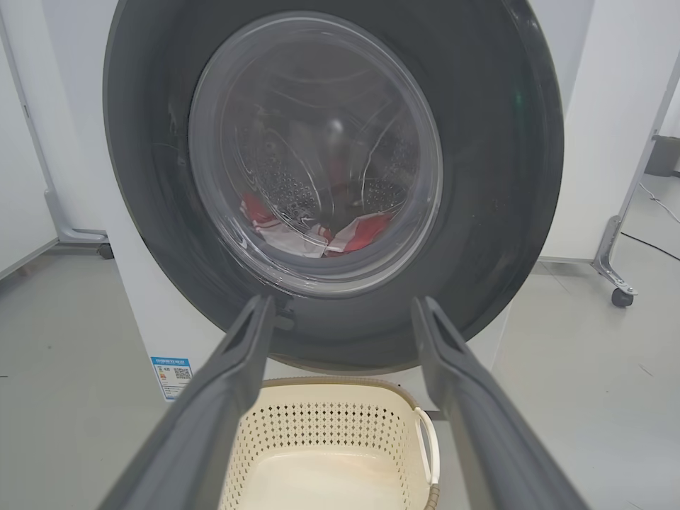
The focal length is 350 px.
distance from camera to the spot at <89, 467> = 515 mm.
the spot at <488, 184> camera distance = 271 mm.
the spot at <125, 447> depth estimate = 543 mm.
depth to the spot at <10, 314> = 809 mm.
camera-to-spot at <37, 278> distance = 933 mm.
